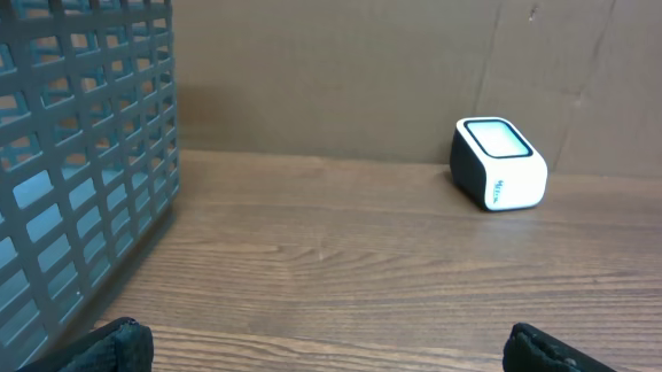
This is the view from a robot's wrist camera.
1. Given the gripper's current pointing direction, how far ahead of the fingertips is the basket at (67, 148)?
15.4 centimeters
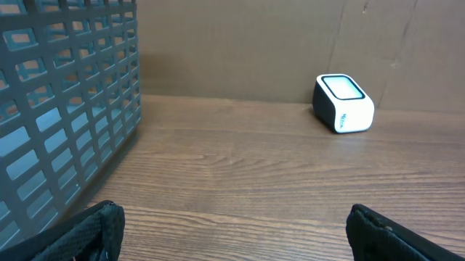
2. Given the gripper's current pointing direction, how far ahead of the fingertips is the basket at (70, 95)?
15.3 centimeters
